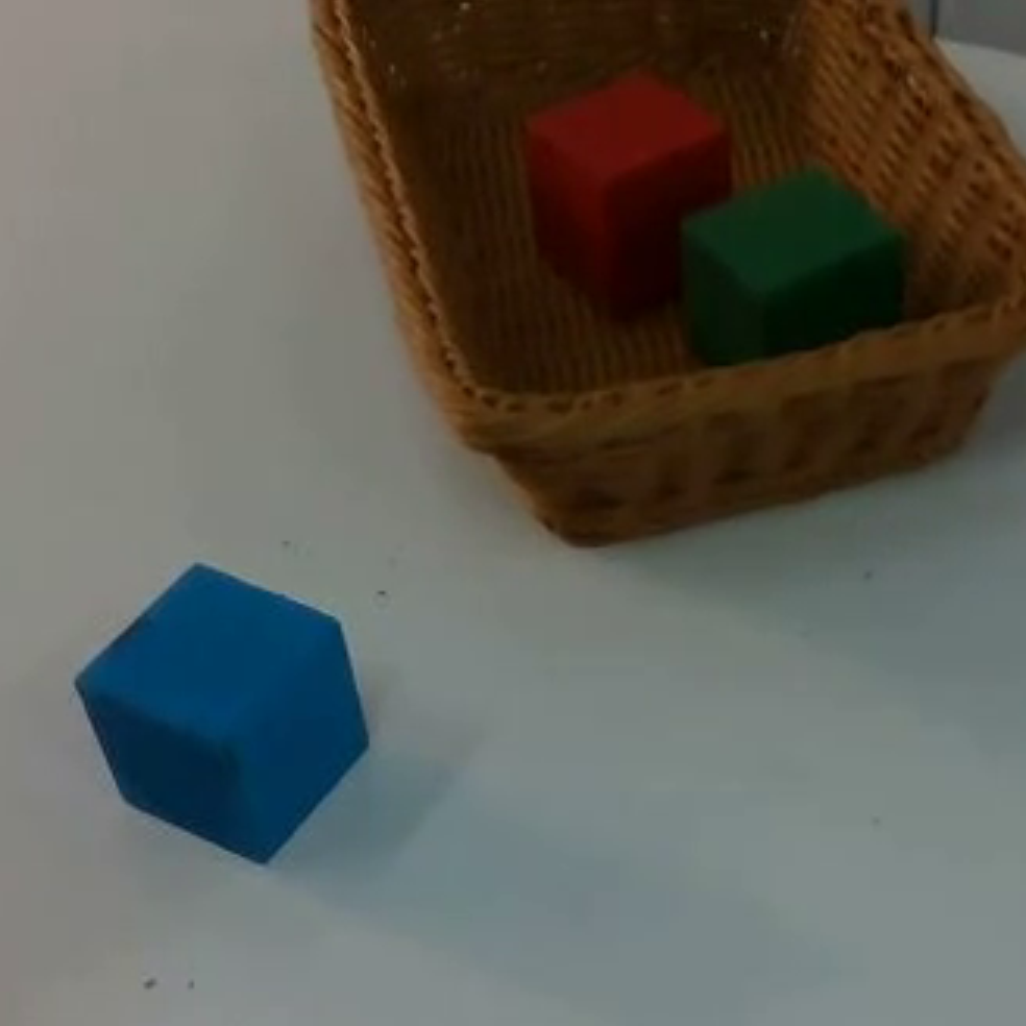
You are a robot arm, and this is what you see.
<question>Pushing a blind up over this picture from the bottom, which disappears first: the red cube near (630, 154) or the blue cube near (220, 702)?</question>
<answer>The blue cube</answer>
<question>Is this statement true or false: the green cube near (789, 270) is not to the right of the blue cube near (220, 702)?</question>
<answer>False</answer>
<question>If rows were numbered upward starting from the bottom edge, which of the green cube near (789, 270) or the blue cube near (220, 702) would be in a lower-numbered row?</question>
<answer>The blue cube</answer>
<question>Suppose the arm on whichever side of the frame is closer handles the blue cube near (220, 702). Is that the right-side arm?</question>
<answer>No</answer>
